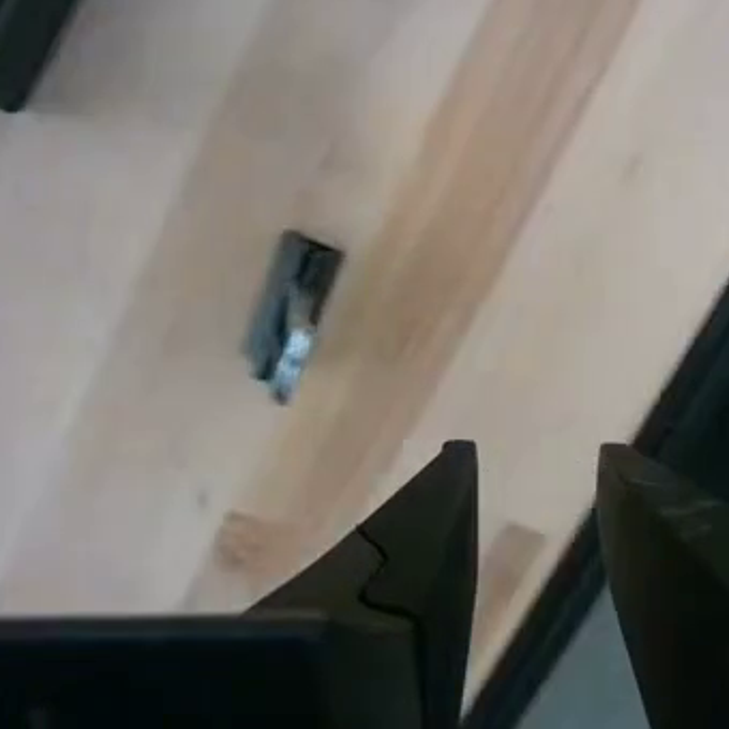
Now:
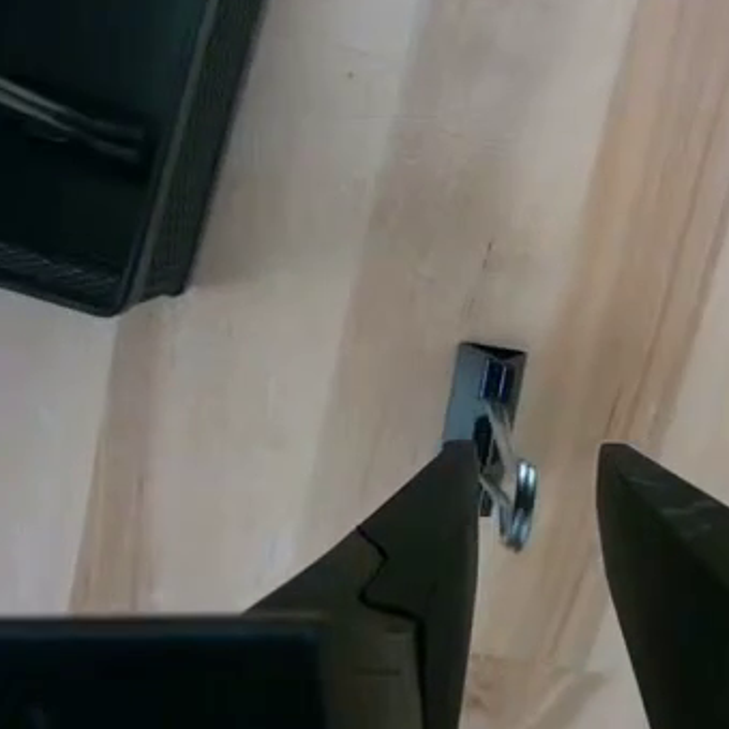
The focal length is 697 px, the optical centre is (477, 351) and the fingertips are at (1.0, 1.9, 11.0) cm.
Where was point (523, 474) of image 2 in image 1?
[300, 340]
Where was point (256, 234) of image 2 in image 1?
[106, 74]
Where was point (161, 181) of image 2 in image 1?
out of view
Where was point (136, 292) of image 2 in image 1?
out of view
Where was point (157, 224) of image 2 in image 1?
out of view
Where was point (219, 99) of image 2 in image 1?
out of view
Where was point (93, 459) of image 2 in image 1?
out of view
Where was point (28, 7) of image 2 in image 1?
out of view
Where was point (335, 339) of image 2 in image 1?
[165, 198]
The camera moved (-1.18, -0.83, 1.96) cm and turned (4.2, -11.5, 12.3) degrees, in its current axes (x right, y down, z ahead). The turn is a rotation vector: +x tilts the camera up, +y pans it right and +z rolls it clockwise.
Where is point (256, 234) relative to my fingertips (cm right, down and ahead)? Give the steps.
In image 1: (106, 74)
Lens distortion: small, but the parallax is too slight for a reliable depth
Depth by eye ~ 14.6 cm
Right of the camera = (x - centre x) * depth / focal length = (256 - 477) * 14.6 / 697 = -4.6 cm
Down from the camera = (y - centre y) * depth / focal length = (234 - 351) * 14.6 / 697 = -2.5 cm
Offset = (right, down, depth) - fingertips = (-4.6, -2.5, 14.6) - (1.0, 1.9, 11.0) = (-5.6, -4.4, 3.6) cm
Between the fingers? no
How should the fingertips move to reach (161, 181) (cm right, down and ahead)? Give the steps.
In image 1: out of view, so can't triangulate
Depth by eye ~ 10.9 cm
Right of the camera = (x - centre x) * depth / focal length = (161 - 477) * 10.9 / 697 = -4.9 cm
Down from the camera = (y - centre y) * depth / focal length = (181 - 351) * 10.9 / 697 = -2.7 cm
Offset = (right, down, depth) - fingertips = (-4.9, -2.7, 10.9) - (1.0, 1.9, 11.0) = (-5.9, -4.6, -0.1) cm
Between the fingers? no
